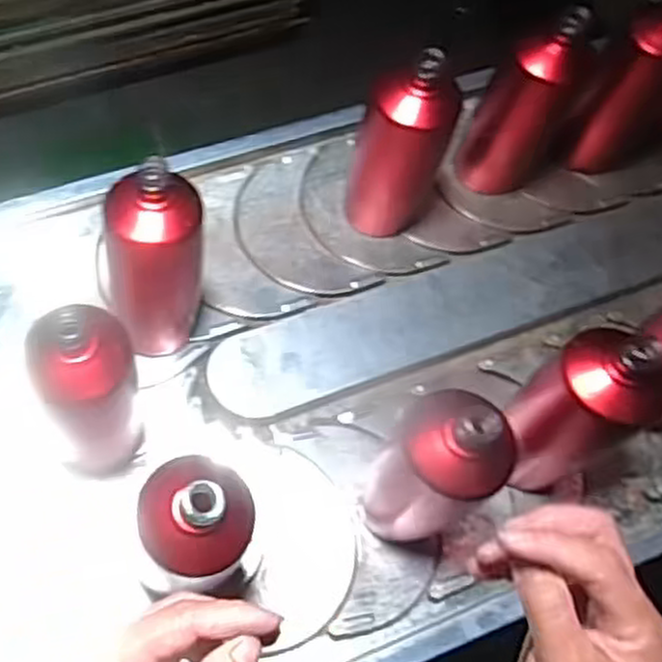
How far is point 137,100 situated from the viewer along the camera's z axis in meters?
1.548

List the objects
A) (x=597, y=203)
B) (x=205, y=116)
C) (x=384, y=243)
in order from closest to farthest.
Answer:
(x=384, y=243), (x=597, y=203), (x=205, y=116)

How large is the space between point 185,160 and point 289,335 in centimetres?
23.9

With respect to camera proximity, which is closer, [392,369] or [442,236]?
[392,369]

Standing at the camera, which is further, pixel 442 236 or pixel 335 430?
pixel 442 236

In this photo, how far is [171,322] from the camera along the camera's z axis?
680 millimetres

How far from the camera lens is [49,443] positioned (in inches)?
24.65

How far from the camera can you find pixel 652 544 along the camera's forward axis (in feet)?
2.310

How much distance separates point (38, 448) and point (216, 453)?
0.156 metres

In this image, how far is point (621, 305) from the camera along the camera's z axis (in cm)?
82.9

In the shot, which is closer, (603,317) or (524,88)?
(524,88)

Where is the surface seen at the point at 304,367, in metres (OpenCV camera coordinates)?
(-0.028, 0.035, 0.716)

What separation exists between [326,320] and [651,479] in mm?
323

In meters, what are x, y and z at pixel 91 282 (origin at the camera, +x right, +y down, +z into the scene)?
(-0.247, -0.049, 0.754)

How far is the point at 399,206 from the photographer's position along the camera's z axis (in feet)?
2.611

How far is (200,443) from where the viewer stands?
67.5 cm

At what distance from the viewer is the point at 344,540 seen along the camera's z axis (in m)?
0.656

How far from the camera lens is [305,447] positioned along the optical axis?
68.7cm

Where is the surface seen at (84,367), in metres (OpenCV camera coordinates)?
(-0.168, 0.025, 0.497)

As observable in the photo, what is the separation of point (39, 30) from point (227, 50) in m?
0.417

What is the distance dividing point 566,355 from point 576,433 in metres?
0.088

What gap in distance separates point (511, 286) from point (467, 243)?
0.222 ft

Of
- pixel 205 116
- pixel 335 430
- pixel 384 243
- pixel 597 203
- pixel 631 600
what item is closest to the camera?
pixel 631 600
